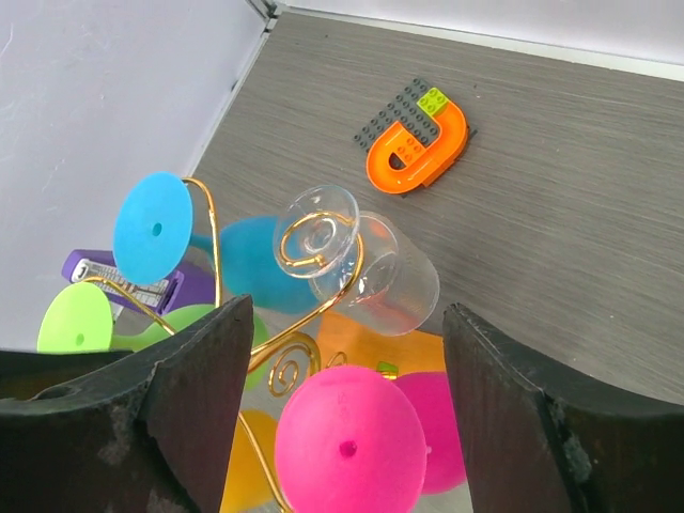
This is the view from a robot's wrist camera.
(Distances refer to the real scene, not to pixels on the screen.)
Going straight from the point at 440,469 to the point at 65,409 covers 0.277 m.
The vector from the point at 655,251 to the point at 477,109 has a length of 0.273 m.
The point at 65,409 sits 0.057 m from the camera.
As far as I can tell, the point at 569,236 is 0.504 m from the camera.
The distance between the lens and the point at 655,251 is 0.461 m.
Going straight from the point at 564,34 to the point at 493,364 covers 0.592 m.
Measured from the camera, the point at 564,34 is 0.550 m away.
